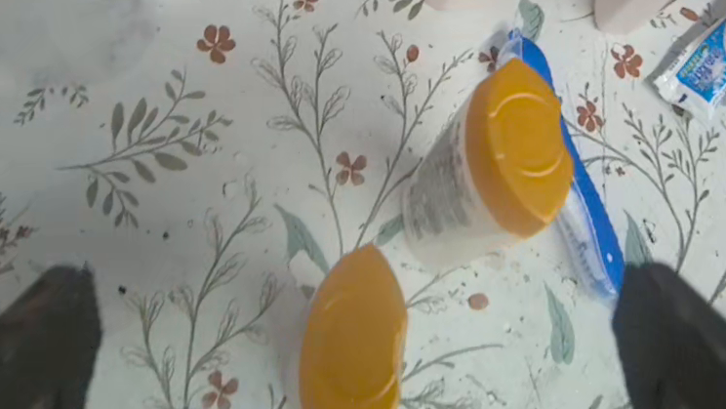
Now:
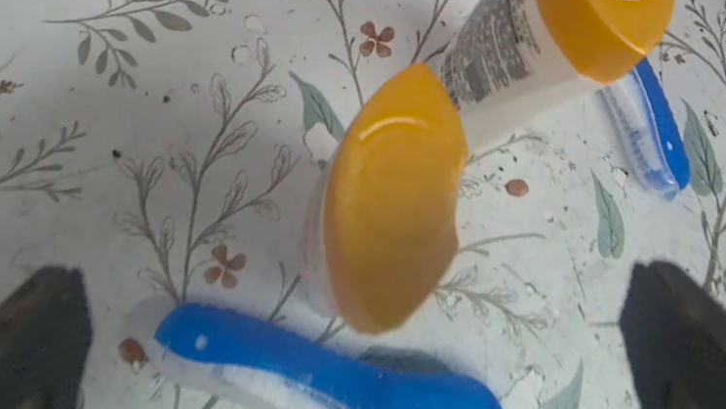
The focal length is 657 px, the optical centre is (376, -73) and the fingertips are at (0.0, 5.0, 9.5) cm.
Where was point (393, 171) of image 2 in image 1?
[349, 336]
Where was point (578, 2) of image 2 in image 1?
[497, 179]
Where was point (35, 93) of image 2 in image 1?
[49, 236]
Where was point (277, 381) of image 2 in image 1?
out of view
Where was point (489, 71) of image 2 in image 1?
[441, 214]
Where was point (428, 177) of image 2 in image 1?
[378, 340]
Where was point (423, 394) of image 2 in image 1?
out of view
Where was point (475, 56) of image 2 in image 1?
[431, 196]
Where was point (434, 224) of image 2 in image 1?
[382, 380]
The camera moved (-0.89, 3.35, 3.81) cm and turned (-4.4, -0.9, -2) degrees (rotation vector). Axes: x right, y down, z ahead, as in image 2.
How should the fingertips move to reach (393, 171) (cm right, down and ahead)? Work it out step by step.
Same point in image 1: (349, 336)
Lens distortion: small, but non-square pixels can throw off triangulation
Depth ≈ 12.5 cm
Right of the camera ≈ 0.3 cm
Down from the camera ≈ 4.4 cm
Offset = (right, down, depth) - fingertips = (0.3, 4.4, 12.5) - (0.0, 5.0, 9.5) = (0.3, -0.6, 3.0) cm
Would the fingertips close on that exact spot? no
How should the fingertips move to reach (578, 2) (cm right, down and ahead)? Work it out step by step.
Same point in image 1: (497, 179)
Lens distortion: small, but non-square pixels can throw off triangulation
Depth ≈ 13.2 cm
Right of the camera = (x - centre x) × depth / focal length = (578 - 376) × 13.2 / 657 = 4.1 cm
Down from the camera = (y - centre y) × depth / focal length = (2 - (-73)) × 13.2 / 657 = 1.5 cm
Offset = (right, down, depth) - fingertips = (4.1, 1.5, 13.2) - (0.0, 5.0, 9.5) = (4.1, -3.5, 3.7) cm
Would the fingertips close on that exact spot? no
